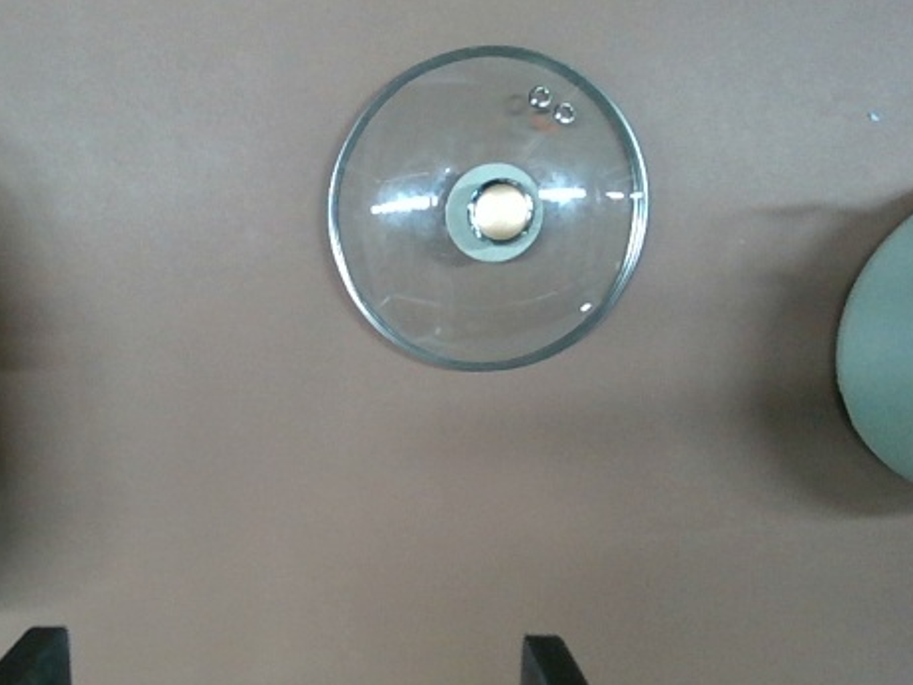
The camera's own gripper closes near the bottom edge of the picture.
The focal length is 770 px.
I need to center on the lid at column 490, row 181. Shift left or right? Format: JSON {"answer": "right"}
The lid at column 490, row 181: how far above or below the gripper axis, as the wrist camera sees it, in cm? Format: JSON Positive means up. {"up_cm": 17.2}
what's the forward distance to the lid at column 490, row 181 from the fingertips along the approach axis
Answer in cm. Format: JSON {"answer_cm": 38.5}
